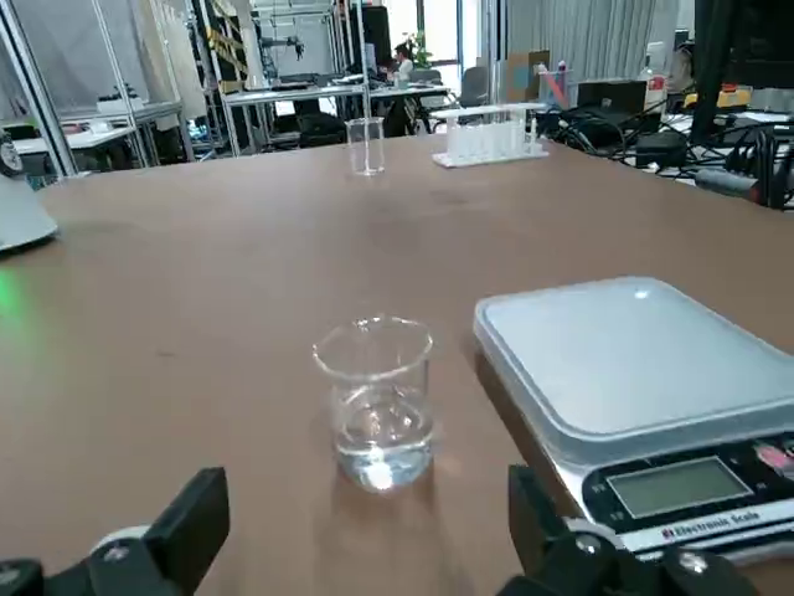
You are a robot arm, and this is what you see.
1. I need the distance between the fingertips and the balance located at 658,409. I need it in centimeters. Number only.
15.1
